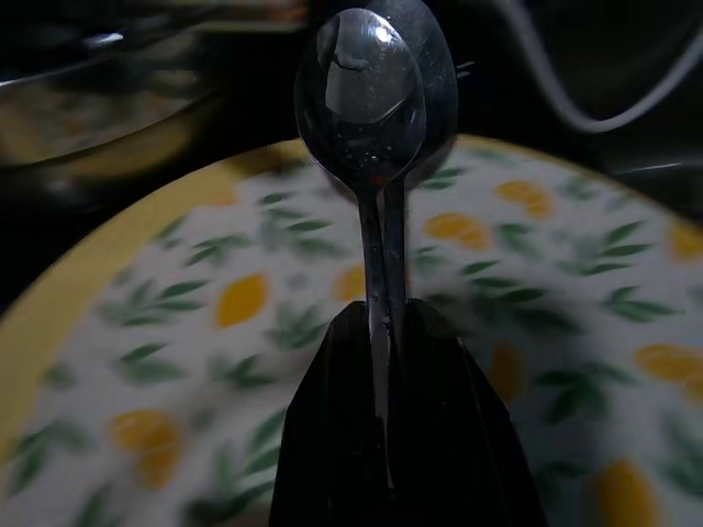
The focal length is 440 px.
Who's closer to the camera, pixel (438, 336) or pixel (364, 99)?
Answer: Pixel (438, 336).
From the camera, how far is pixel (626, 214)? Use mm. Roughly is fine.
Answer: 146 mm.
How far back from the lens is pixel (236, 205)? Use mm. Roughly is fine.
Answer: 147 mm.
